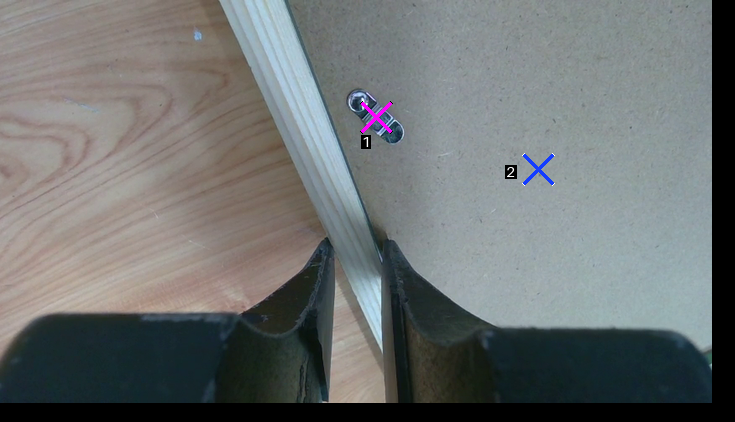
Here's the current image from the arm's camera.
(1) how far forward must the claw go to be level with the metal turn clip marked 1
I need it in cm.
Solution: ~2.4 centimeters.
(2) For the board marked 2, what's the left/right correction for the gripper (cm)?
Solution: 7.6 centimeters to the right.
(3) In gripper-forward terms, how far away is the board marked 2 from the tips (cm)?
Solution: ~2.8 centimeters.
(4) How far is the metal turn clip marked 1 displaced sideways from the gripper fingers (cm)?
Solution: 0.6 centimeters to the right.
